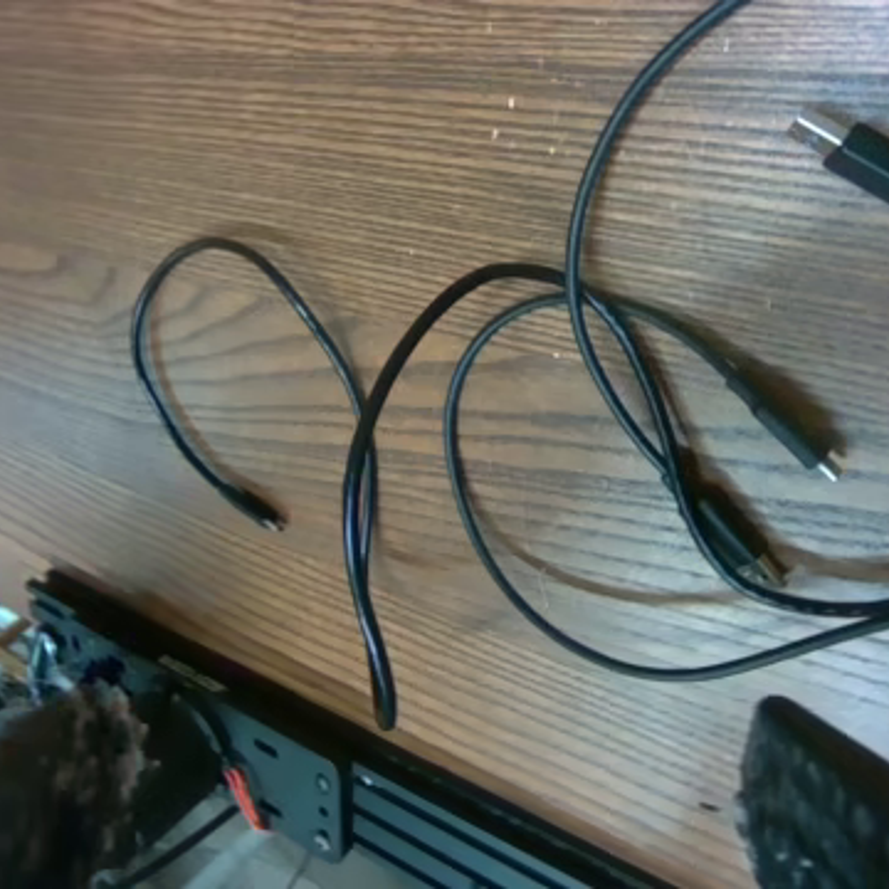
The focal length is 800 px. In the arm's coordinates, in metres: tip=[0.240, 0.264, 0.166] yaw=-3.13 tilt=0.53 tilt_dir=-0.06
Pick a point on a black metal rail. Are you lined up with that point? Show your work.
Black metal rail: pixel (329, 791)
Going straight down, the gripper lands at: (751, 363)
Gap right in the picture ≈ -0.156 m
Gap up in the picture ≈ -0.231 m
Picture right, in the arm's axes = (cos(yaw), sin(yaw)) = (cos(-3.13), sin(-3.13)) = (-1.000, -0.012)
Picture up, in the arm's axes = (-sin(yaw), cos(yaw)) = (0.012, -1.000)
Move = gap right × picture right + gap up × picture up = -0.156 × (-1.000, -0.012) + (-0.231) × (0.012, -1.000) = (0.153, 0.233) m
New position = tip + move = (0.240, 0.264) + (0.153, 0.233) = (0.393, 0.497) m
Distance to move = √(0.153² + 0.233²) = 0.279 m
Lined up (within 0.02 m)? 0.279 ≥ 0.02, so no
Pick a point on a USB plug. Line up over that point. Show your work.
USB plug: pixel (875, 161)
Going straight down, the gripper lands at: (751, 363)
Gap right in the picture ≈ 0.024 m
Gap up in the picture ≈ 0.058 m
Picture right, in the arm's axes = (cos(yaw), sin(yaw)) = (cos(-3.13), sin(-3.13)) = (-1.000, -0.012)
Picture up, in the arm's axes = (-sin(yaw), cos(yaw)) = (0.012, -1.000)
Move = gap right × picture right + gap up × picture up = 0.024 × (-1.000, -0.012) + 0.058 × (0.012, -1.000) = (-0.023, -0.058) m
New position = tip + move = (0.240, 0.264) + (-0.023, -0.058) = (0.217, 0.206) m
Distance to move = √((-0.023)² + (-0.058)²) = 0.062 m
Lined up before the move (within 0.02 m)? 0.062 ≥ 0.02, so no
